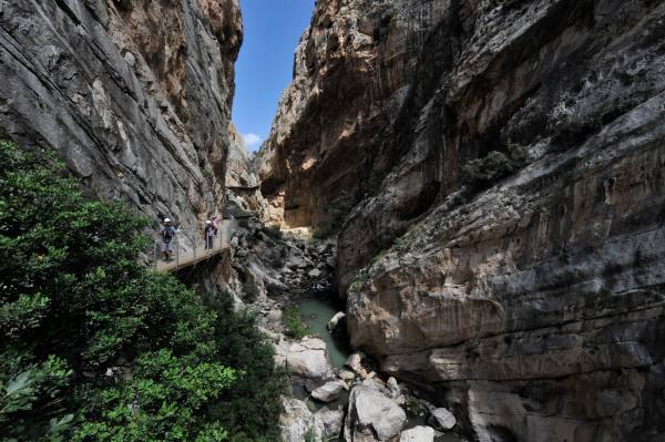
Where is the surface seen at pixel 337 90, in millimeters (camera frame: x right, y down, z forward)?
(582, -15251, 35000)

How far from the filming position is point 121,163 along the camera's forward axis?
9.55 meters

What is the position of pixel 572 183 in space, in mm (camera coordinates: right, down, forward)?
(6280, -986, 7855)

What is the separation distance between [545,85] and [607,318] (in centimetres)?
768

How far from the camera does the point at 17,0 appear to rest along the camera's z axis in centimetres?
676

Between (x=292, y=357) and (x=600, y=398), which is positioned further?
(x=292, y=357)

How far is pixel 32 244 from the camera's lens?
11.1 ft

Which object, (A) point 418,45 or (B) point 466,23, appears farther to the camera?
(A) point 418,45

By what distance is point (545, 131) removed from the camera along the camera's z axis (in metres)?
9.41

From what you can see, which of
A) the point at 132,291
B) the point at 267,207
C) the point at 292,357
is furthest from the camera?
the point at 267,207

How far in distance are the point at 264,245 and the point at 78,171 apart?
19975 millimetres

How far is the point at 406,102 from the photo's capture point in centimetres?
2253

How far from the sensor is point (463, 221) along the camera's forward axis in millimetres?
10273

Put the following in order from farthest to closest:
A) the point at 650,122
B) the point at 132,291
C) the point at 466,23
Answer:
the point at 466,23
the point at 650,122
the point at 132,291

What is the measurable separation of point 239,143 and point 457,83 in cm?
4278

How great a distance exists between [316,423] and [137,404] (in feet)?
23.6

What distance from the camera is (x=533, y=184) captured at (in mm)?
8805

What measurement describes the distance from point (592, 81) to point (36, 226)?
41.5ft

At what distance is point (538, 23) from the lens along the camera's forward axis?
36.0 ft

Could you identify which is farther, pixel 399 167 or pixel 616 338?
pixel 399 167

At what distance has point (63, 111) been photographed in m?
7.38

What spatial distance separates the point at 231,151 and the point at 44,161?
3828 cm

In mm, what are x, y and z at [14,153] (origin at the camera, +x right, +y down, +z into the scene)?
(-4071, -867, 3848)
